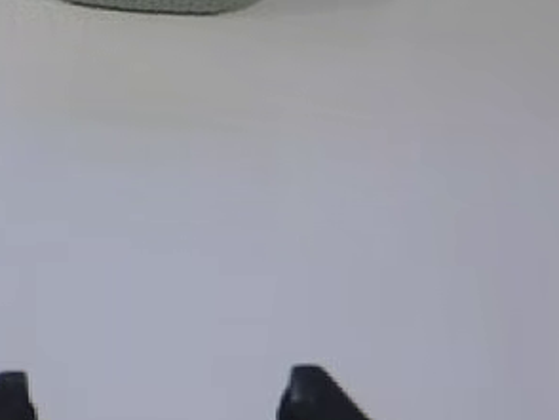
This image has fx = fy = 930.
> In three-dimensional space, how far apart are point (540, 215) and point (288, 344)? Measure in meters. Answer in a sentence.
The Euclidean distance from point (540, 215) to point (288, 344) measures 0.136 meters.
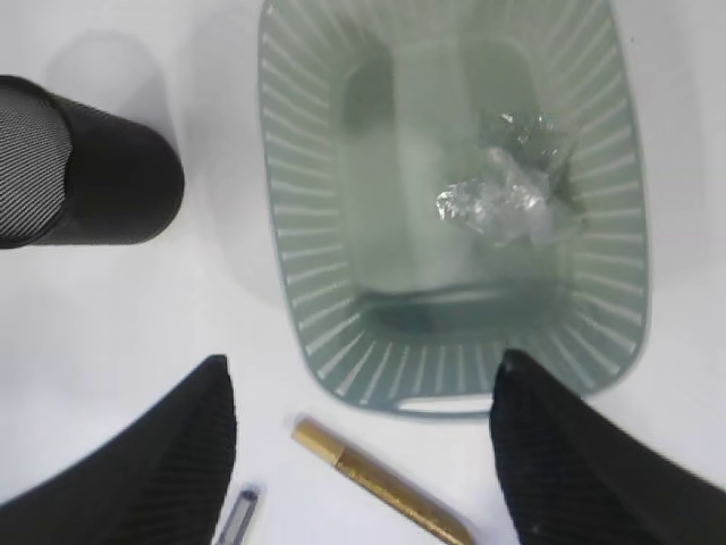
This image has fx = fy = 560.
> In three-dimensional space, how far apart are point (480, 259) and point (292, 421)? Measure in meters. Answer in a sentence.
The Euclidean distance from point (480, 259) to point (292, 421) measures 0.154 meters.
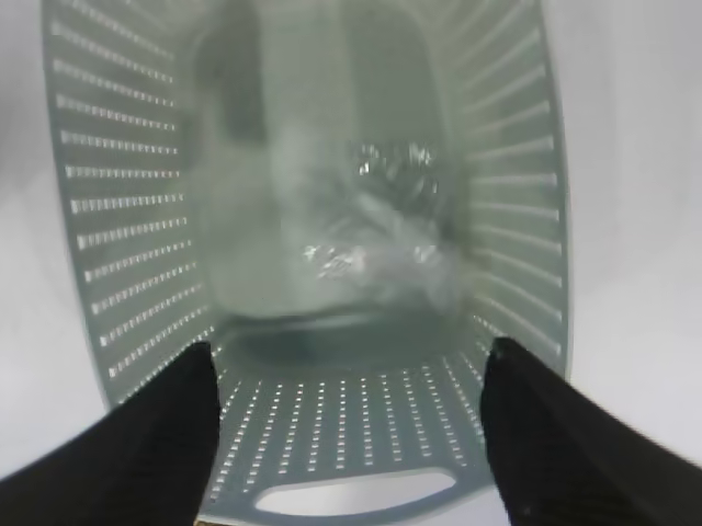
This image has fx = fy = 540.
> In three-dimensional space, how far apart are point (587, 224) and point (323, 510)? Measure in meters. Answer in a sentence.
The Euclidean distance from point (587, 224) to point (323, 510) measures 0.195 meters.
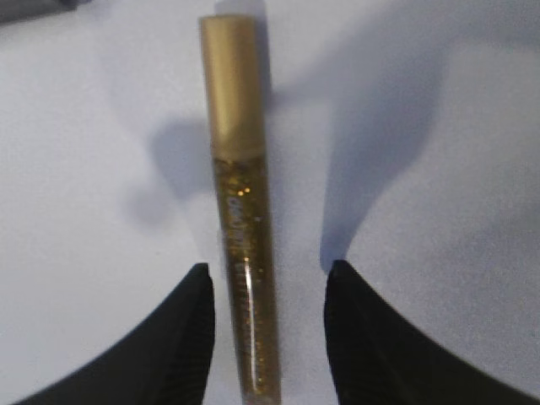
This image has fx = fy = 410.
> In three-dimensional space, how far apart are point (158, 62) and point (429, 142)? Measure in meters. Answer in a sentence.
The Euclidean distance from point (158, 62) to point (429, 142) measures 0.073 meters.
